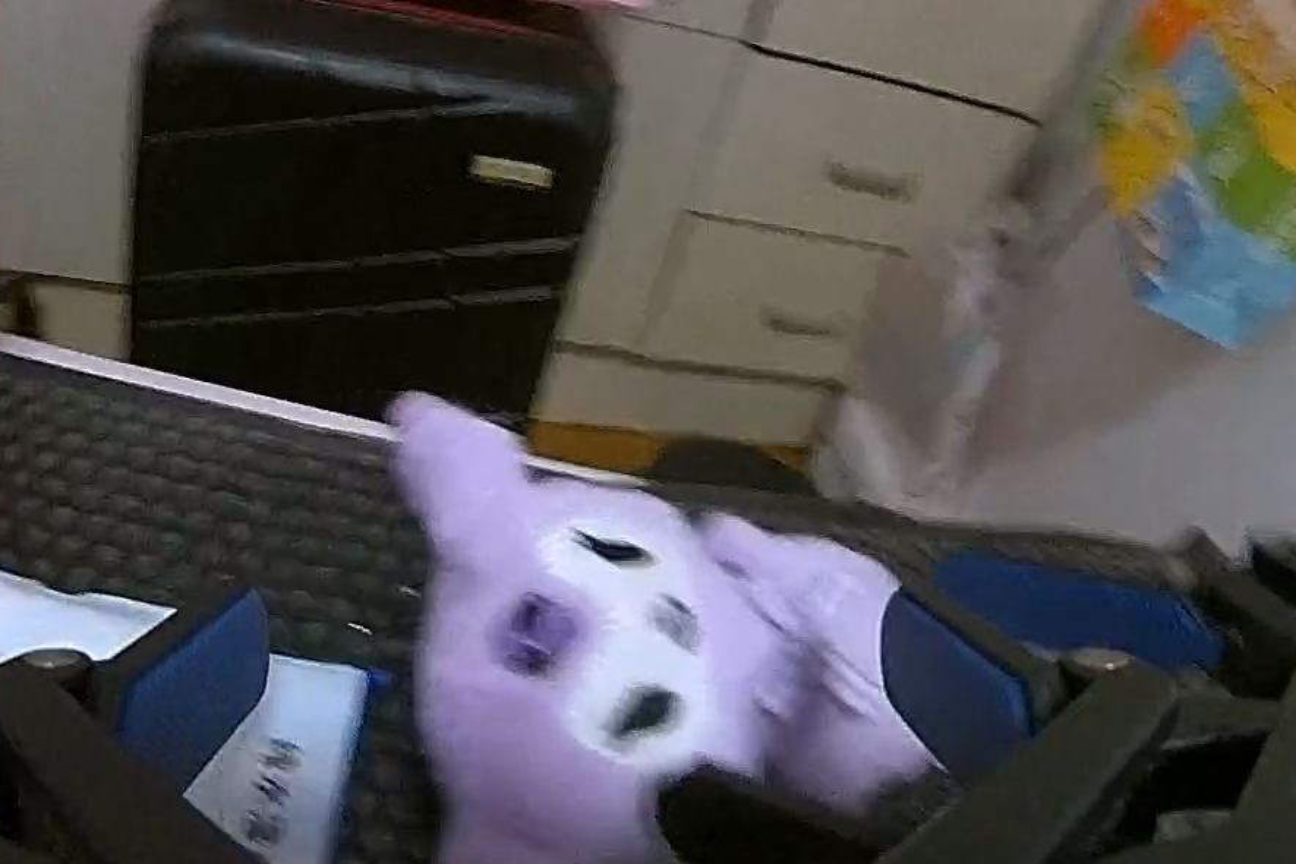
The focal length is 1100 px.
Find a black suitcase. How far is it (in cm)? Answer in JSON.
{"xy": [368, 174], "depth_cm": 75.7}
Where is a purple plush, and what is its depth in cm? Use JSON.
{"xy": [587, 664], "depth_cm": 17.3}
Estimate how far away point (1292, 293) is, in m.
0.65
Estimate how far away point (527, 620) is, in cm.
17.9
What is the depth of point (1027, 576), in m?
0.19
